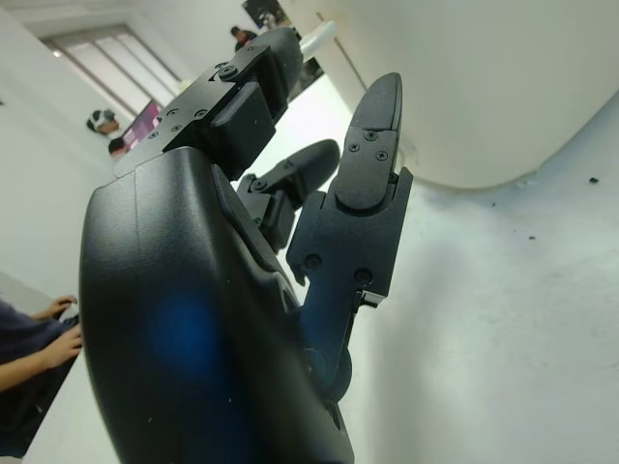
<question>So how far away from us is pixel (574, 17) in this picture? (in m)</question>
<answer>0.126 m</answer>
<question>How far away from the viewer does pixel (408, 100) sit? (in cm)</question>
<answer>14.7 cm</answer>
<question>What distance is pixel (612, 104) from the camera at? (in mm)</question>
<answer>162 mm</answer>
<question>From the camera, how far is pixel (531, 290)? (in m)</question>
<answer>0.136 m</answer>
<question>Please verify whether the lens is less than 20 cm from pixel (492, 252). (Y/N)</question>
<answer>Y</answer>
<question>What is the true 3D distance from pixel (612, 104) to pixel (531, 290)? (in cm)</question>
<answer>12.9 cm</answer>
